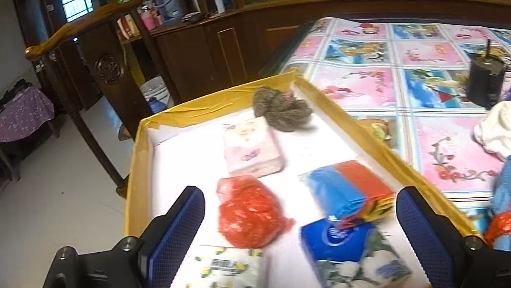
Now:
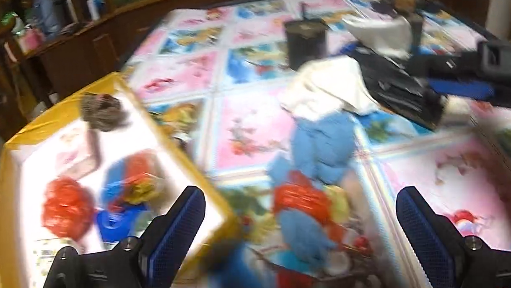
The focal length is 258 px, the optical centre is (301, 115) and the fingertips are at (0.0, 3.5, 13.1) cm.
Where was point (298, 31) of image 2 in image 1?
[485, 67]
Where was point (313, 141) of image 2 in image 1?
out of view
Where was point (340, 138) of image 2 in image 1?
out of view
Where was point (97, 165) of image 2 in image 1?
[282, 167]
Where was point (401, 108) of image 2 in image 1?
out of view
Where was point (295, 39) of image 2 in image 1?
[479, 73]
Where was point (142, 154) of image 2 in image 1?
[357, 166]
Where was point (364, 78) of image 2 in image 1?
out of view
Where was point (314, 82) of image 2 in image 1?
[509, 121]
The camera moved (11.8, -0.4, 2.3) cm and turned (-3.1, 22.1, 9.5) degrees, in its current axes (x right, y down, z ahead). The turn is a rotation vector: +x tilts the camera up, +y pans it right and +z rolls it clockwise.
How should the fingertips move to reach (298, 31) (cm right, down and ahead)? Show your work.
Same point in image 1: (485, 67)
Lens distortion: too large to triangulate
Estimated depth ~ 33.0 cm
Right of the camera ~ -0.3 cm
Down from the camera ~ -11.2 cm
From the fingertips = (right, down, depth) - fingertips = (-0.3, -11.2, 33.0) - (0.0, 3.5, 13.1) = (-0.3, -14.7, 19.9) cm
Between the fingers? no
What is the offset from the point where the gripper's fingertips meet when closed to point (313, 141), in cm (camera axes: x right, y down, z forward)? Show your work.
Same point in image 1: out of view, so can't triangulate
Estimated depth ~ 20.1 cm
Right of the camera = (x - centre x) * depth / focal length = (313 - 301) * 20.1 / 258 = 0.9 cm
Down from the camera = (y - centre y) * depth / focal length = (141 - 115) * 20.1 / 258 = 2.0 cm
From the fingertips = (right, down, depth) - fingertips = (0.9, 2.0, 20.1) - (0.0, 3.5, 13.1) = (0.9, -1.5, 7.0) cm
Between the fingers? no
